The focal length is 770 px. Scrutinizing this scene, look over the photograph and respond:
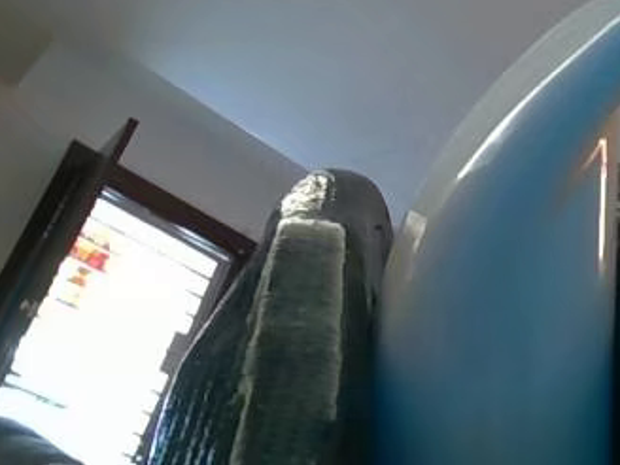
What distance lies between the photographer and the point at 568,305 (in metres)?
0.061

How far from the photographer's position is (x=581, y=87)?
0.213 ft

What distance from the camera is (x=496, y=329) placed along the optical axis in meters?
0.062

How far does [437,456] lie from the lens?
0.211 feet

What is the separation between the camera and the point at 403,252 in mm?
65

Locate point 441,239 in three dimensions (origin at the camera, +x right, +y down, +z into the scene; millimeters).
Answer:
(11, 0, 62)

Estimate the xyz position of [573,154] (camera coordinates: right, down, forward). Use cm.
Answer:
(2.2, -0.7, 6.3)

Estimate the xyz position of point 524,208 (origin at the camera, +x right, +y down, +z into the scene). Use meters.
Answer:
(0.018, -0.002, 0.061)

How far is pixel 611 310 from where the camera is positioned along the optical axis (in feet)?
0.207

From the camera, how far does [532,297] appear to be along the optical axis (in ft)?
0.200

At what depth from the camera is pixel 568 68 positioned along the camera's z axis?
6.6cm

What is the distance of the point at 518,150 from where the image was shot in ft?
0.209
